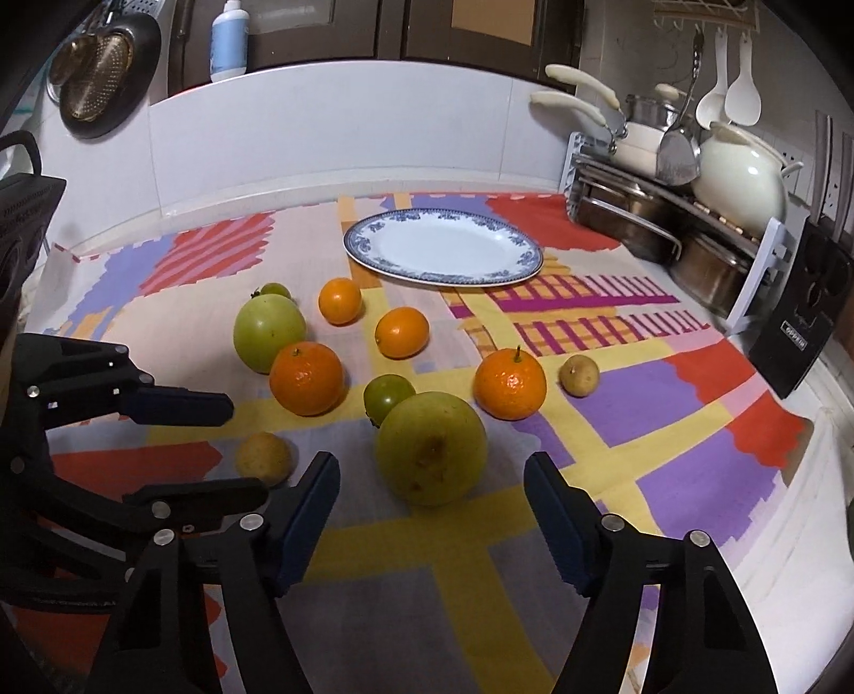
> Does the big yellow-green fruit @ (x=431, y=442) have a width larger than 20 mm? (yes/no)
Yes
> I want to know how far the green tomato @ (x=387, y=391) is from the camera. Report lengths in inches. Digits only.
6.4
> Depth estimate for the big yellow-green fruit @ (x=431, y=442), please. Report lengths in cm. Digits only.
11.6
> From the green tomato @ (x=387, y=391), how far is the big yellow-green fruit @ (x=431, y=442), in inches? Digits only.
2.1
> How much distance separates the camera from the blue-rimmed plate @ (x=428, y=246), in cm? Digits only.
34.5
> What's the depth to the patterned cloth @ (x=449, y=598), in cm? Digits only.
10.7
